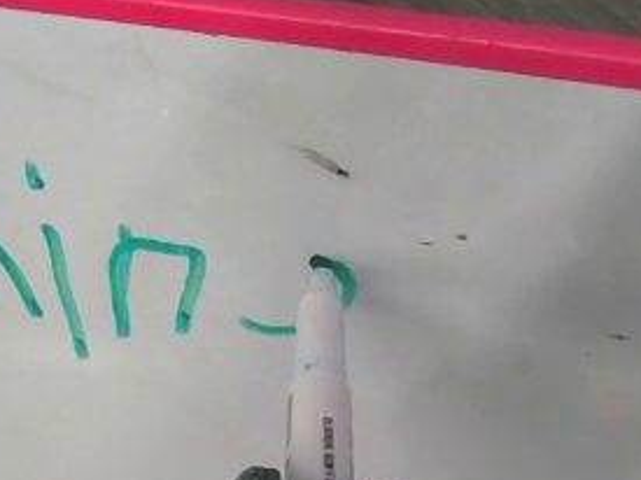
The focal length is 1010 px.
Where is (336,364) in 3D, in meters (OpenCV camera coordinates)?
(0.003, 0.020, 0.156)

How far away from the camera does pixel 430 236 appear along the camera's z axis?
0.567 ft

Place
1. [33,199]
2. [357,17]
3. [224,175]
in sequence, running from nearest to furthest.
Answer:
[357,17]
[224,175]
[33,199]

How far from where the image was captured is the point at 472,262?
174 mm

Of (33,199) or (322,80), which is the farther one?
(33,199)

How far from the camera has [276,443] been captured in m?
0.233

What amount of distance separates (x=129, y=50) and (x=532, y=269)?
0.075 metres

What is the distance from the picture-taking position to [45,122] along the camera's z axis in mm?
183

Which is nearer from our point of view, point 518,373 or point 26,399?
point 518,373

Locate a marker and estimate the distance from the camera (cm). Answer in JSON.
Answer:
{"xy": [318, 420], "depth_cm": 14.5}

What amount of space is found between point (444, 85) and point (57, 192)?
8.2 centimetres

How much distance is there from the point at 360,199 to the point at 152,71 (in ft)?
0.129

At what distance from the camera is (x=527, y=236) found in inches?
6.55

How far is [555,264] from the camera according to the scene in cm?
16.9

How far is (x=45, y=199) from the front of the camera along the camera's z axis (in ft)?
0.649

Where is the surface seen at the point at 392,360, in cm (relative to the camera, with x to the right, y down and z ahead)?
(1.4, 2.4, 19.8)

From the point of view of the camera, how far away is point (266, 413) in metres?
0.224

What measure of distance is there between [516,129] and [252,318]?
73 millimetres
